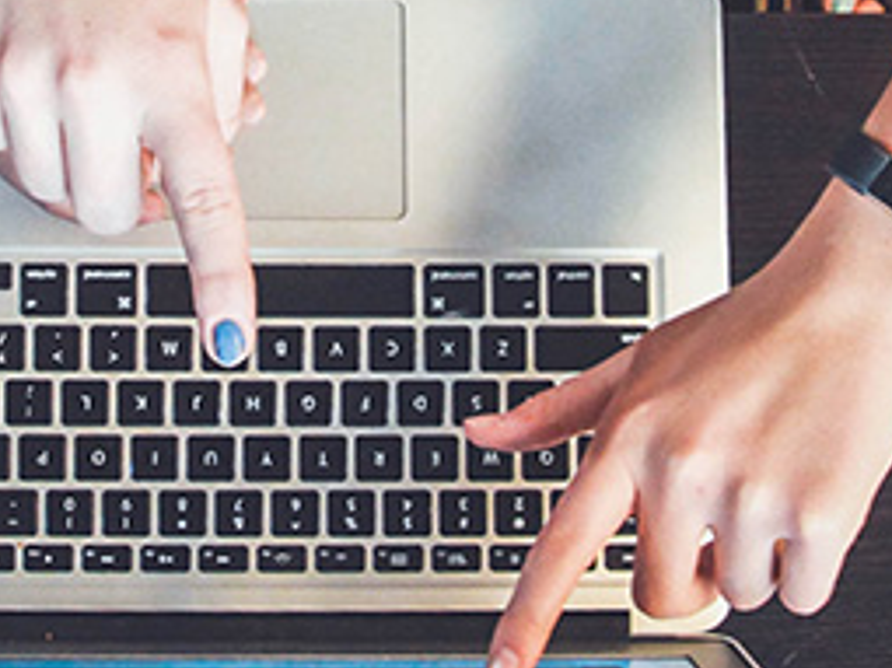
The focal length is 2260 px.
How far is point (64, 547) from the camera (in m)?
0.750
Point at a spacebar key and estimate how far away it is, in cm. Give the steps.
Pixel: (302, 292)
Endpoints: (148, 292), (414, 292)
Size in pixels = 414 − 148 = 266 px
Real size ≈ 9.0 cm
Distance from the camera = focal length × real size ÷ size in pixels = 2260 × 9.0 ÷ 266 = 76.5 cm
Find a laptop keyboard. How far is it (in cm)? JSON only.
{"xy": [208, 442], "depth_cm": 75.5}
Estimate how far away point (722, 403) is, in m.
0.696
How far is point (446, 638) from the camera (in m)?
0.762
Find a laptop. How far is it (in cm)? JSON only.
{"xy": [257, 505], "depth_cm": 75.6}
